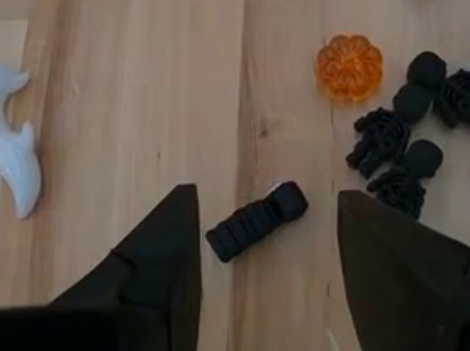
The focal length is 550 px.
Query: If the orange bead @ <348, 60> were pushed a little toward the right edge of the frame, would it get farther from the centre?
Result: yes
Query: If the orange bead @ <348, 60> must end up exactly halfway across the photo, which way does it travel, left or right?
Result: left
